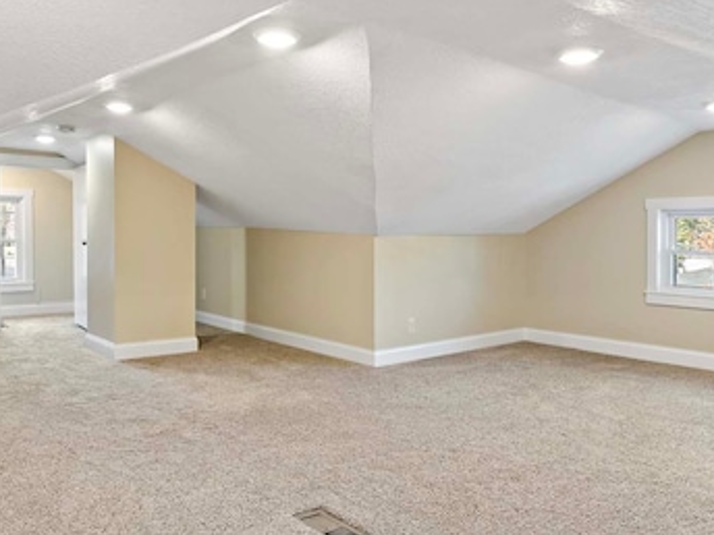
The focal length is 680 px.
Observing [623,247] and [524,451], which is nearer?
[524,451]

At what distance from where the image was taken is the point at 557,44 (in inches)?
130

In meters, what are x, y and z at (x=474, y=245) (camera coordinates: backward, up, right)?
(-6.49, 0.21, 1.10)

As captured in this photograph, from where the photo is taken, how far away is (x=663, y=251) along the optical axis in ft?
19.9

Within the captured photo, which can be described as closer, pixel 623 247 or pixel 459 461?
pixel 459 461

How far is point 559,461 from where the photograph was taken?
11.5 feet

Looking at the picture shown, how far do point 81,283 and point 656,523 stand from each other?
6368mm

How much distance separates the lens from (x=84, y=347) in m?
6.24

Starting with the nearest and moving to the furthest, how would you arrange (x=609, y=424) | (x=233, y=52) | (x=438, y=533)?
(x=438, y=533) < (x=233, y=52) < (x=609, y=424)

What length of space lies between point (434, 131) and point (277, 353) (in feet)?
9.21

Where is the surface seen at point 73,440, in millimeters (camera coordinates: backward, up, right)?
(-3645, -946, -1553)

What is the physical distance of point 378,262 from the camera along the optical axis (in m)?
5.65

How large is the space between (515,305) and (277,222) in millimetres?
2543

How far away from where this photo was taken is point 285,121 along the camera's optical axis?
167 inches

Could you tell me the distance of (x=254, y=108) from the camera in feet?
13.8

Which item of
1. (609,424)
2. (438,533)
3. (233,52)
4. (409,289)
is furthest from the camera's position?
(409,289)

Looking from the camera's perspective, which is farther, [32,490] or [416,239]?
[416,239]

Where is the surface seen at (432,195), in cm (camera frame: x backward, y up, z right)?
(-513, 54, 56)

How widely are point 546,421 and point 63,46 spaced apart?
3361mm

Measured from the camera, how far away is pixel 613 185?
6.29m

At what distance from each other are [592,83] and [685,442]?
2.11 m

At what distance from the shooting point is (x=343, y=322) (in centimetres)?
596

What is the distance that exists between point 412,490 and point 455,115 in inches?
86.0
